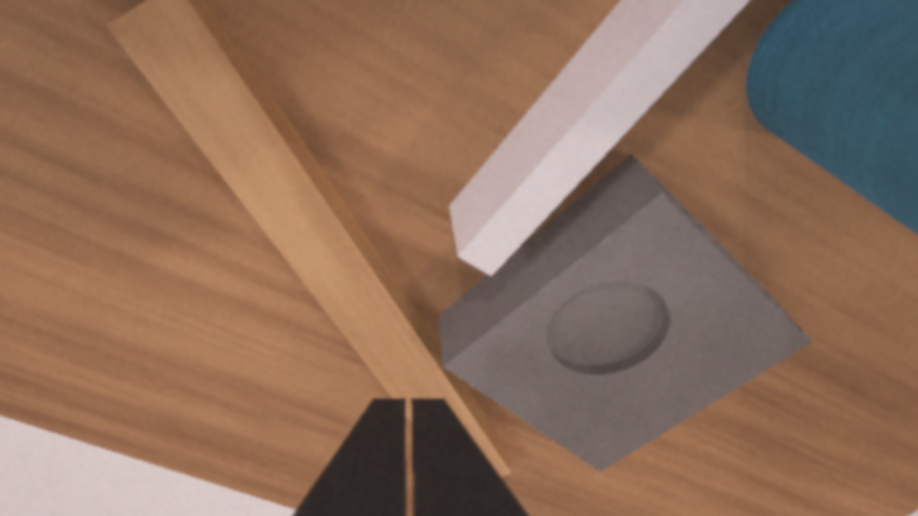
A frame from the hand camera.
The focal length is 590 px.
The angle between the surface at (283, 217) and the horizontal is 0°.
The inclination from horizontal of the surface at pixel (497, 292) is 90°.
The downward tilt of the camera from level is 55°.
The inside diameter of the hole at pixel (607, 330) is 2.9 cm.
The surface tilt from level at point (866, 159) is 90°.
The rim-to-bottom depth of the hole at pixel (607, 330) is 0.3 cm.
